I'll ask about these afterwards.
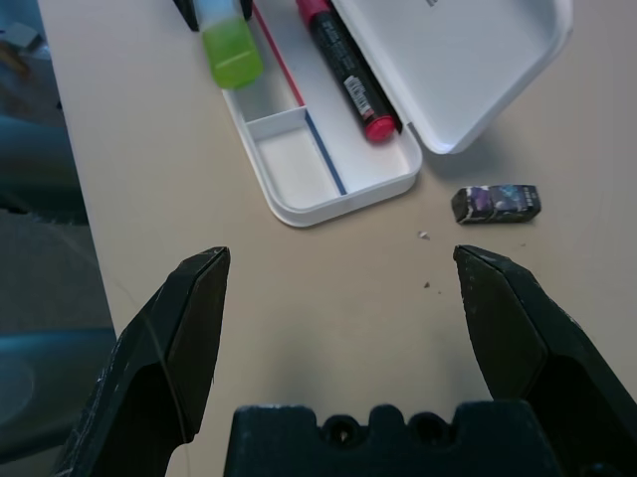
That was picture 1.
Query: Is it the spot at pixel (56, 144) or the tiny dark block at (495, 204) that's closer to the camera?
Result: The tiny dark block at (495, 204)
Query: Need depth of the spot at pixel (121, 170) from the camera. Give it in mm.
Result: 218 millimetres
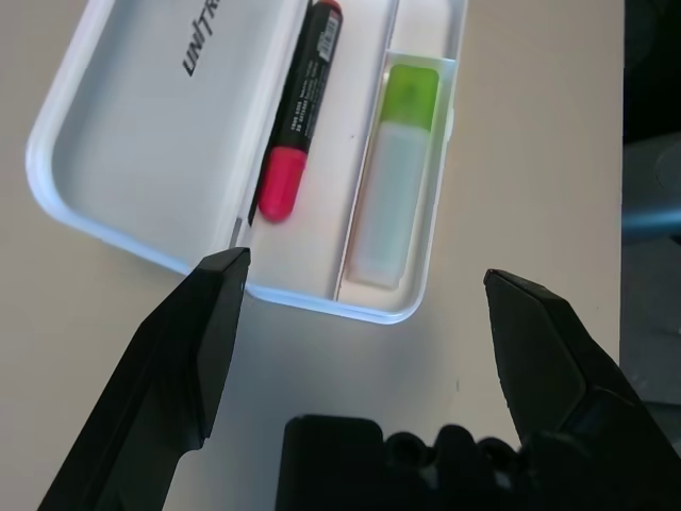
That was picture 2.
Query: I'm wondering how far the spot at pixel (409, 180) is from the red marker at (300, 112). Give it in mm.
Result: 62 millimetres
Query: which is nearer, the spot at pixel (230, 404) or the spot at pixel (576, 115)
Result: The spot at pixel (230, 404)
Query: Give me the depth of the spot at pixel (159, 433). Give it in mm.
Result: 74 millimetres
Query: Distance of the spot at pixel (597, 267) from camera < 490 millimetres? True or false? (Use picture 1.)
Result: True
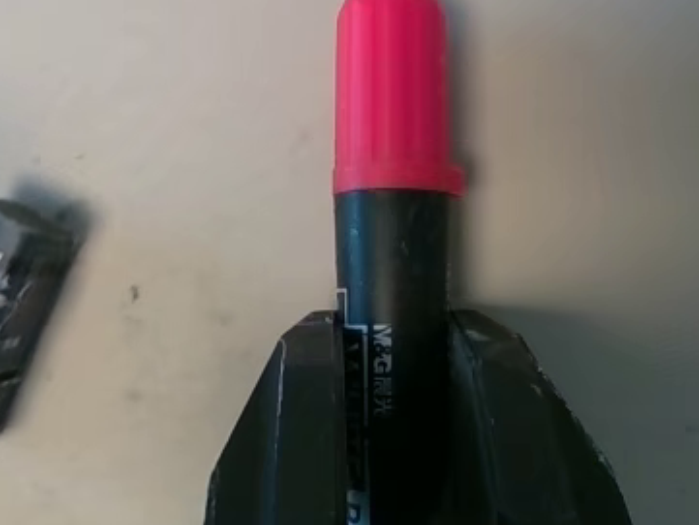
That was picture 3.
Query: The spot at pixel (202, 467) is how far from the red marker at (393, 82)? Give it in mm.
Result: 70 millimetres
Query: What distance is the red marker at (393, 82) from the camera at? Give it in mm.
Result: 113 millimetres
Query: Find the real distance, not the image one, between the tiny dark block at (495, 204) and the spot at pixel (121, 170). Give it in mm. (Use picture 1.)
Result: 205 millimetres
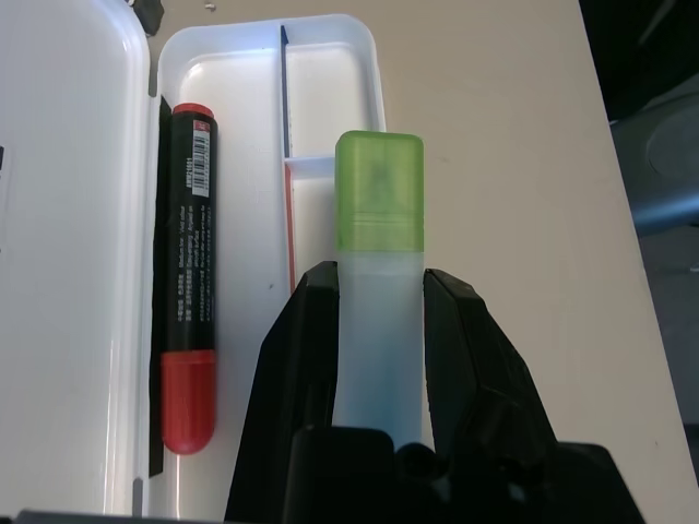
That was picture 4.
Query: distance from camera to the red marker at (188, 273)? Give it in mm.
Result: 147 millimetres
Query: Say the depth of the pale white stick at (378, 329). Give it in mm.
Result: 114 millimetres
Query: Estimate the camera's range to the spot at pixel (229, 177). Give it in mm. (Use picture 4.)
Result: 169 millimetres
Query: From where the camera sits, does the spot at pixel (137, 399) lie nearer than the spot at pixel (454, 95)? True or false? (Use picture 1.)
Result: True
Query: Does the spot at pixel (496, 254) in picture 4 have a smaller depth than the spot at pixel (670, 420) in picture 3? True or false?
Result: False
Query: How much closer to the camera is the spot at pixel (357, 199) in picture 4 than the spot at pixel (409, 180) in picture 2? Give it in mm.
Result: 84 millimetres
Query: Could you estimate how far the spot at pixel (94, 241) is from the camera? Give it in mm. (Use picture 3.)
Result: 134 millimetres
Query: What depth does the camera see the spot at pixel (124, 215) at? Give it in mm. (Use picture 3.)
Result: 132 millimetres
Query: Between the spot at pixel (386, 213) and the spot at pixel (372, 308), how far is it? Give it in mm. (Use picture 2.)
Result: 45 millimetres
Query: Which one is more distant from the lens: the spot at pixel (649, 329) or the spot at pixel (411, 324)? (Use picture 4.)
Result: The spot at pixel (649, 329)
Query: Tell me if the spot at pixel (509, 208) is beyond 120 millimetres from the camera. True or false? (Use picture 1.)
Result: True
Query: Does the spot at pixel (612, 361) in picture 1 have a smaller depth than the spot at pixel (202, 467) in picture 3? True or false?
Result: False
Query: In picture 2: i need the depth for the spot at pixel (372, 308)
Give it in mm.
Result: 187 millimetres
